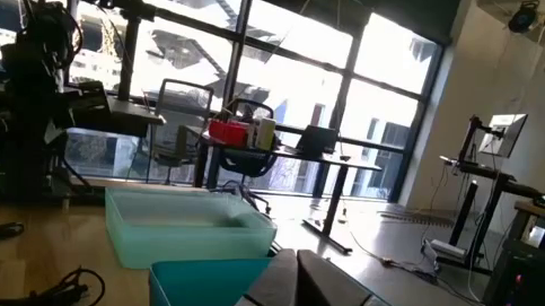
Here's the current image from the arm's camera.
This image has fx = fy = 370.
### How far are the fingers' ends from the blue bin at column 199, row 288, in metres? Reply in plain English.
Straight-line range from the fingertips to the blue bin at column 199, row 288: 0.352 metres.

